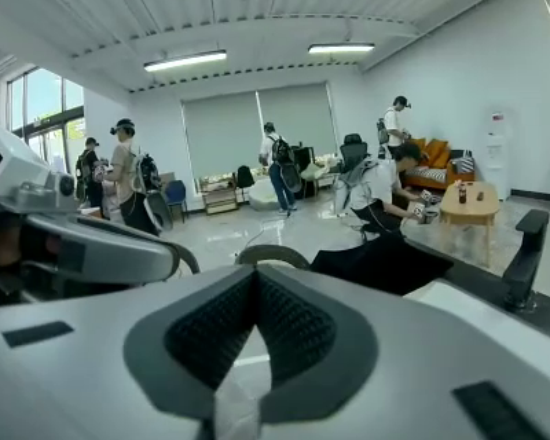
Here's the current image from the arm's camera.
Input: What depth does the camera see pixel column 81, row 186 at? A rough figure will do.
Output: Around 288 centimeters.
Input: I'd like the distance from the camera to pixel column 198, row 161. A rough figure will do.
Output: Close to 431 centimeters.
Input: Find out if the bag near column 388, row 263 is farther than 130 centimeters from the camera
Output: No.
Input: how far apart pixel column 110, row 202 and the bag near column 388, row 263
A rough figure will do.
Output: About 456 centimeters apart.
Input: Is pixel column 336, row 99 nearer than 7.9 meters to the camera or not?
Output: Yes.
